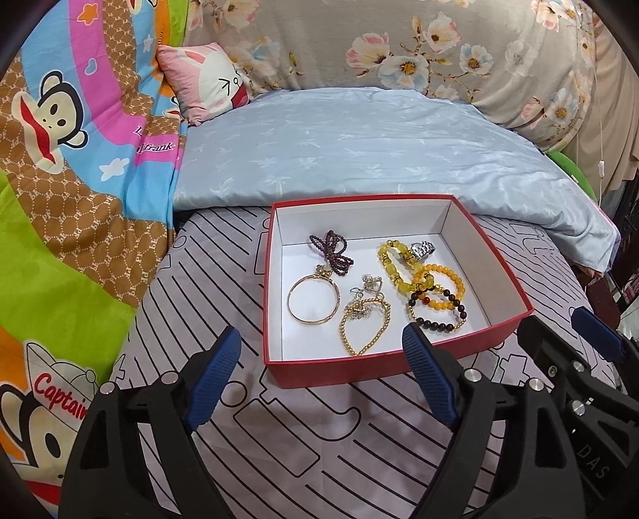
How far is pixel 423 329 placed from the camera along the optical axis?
0.719 feet

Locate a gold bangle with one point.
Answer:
(314, 300)

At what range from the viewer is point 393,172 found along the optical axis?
0.369 metres

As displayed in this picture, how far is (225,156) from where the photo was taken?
1.411 feet

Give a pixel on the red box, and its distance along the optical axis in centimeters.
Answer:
(493, 256), 21.0 centimeters

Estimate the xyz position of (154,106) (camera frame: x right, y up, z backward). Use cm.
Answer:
(-45.6, 42.0, -46.3)

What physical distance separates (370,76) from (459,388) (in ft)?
3.642

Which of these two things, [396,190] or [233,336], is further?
[396,190]

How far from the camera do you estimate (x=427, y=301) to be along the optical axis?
23.7cm

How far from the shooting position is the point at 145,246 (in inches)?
12.32

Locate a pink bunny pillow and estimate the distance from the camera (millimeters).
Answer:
(208, 80), 596 millimeters

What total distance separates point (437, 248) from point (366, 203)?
0.378ft

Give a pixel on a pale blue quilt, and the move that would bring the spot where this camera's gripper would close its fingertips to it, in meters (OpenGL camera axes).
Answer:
(360, 144), offset (0.082, 0.268, -0.325)

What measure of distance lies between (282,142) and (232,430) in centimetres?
48.9

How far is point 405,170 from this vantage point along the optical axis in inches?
14.74

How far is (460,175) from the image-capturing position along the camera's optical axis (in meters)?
0.373

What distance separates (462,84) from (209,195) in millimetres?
1114

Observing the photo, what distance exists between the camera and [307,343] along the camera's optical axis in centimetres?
21.7

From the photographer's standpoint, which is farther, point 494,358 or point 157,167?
point 157,167

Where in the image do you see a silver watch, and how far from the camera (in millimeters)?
[421, 250], 275 millimeters

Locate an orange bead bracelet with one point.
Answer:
(443, 280)

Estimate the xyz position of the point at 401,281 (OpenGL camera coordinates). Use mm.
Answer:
(88, -24, -254)

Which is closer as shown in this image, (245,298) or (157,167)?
(245,298)
